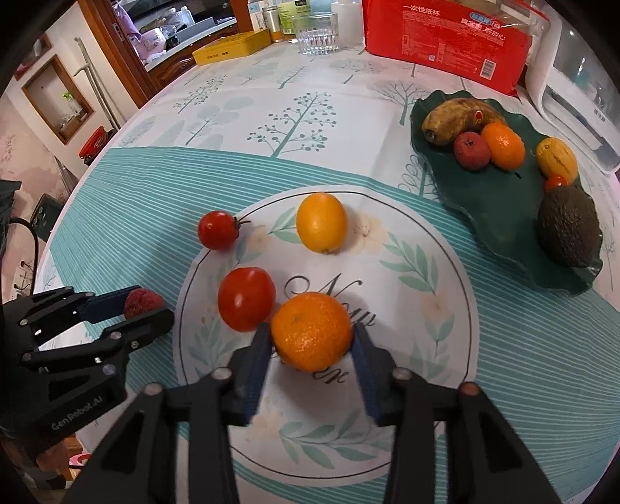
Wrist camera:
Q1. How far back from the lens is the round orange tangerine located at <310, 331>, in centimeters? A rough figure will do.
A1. Estimated at 10 centimeters.

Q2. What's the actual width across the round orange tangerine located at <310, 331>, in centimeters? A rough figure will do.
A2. Around 4 centimeters, I'd say.

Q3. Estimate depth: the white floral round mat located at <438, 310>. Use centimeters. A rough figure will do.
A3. It's 13 centimeters away.

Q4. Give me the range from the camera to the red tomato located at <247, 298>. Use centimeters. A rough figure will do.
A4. 12 centimeters.

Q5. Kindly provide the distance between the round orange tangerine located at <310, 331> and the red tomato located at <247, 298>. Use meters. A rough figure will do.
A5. Roughly 0.04 meters in a straight line.

